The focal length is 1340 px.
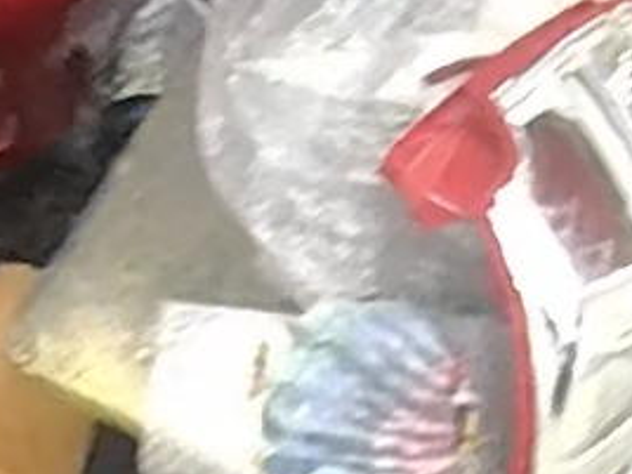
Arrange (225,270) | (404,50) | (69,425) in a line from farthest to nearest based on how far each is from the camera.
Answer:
(69,425)
(404,50)
(225,270)

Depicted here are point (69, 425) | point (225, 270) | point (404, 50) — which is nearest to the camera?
point (225, 270)

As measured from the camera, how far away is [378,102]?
107.9 centimetres

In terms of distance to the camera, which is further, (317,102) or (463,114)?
(317,102)

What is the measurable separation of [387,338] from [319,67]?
24.6 cm

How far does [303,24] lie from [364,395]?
0.326m

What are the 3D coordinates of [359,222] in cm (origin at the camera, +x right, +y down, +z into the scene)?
(3.3, -1.1, 102.9)

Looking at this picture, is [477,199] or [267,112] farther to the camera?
[267,112]

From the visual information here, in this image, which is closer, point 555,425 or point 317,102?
point 555,425

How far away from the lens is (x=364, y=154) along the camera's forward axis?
41.56 inches

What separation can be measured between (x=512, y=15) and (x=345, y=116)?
0.182 meters

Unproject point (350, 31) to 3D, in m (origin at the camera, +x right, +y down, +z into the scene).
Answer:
(0.029, -0.172, 1.119)

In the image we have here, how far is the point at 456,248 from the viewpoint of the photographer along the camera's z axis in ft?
3.452

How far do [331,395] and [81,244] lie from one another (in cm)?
22.3

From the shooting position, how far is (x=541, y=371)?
2.935ft

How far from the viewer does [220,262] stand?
1.008m

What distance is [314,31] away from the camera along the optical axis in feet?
3.633

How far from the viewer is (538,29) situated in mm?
1111

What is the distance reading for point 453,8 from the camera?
113.8 cm

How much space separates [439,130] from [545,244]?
11.9cm

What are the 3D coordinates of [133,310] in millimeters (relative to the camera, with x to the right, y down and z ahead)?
(-135, 54, 996)

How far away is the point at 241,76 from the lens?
3.492 ft

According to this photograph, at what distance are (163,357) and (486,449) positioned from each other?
0.781 ft
